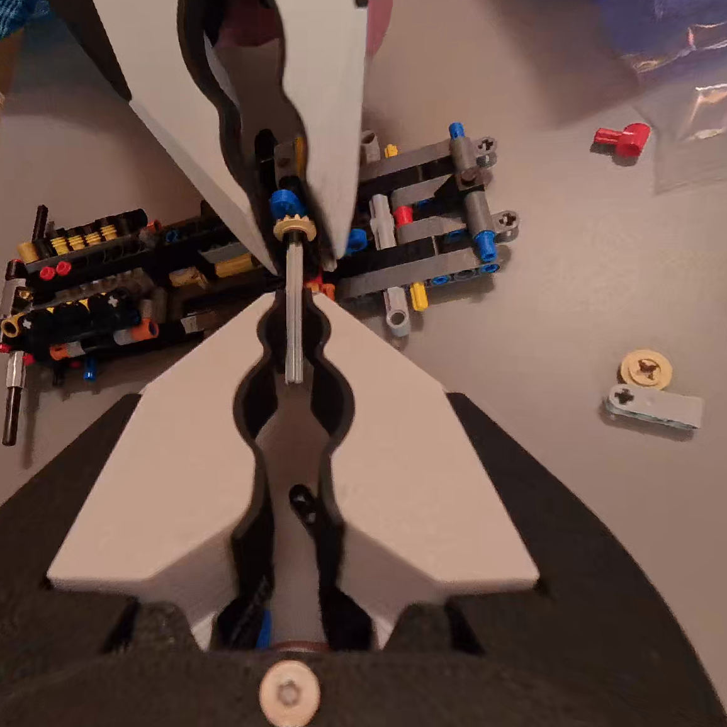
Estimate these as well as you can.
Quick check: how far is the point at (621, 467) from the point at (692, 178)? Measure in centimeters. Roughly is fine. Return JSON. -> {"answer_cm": 10}
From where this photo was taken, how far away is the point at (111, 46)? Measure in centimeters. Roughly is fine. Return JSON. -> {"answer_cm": 12}
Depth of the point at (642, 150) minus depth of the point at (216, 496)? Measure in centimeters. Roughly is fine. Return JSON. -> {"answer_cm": 11}
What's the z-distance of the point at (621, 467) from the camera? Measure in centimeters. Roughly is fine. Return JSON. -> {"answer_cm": 16}
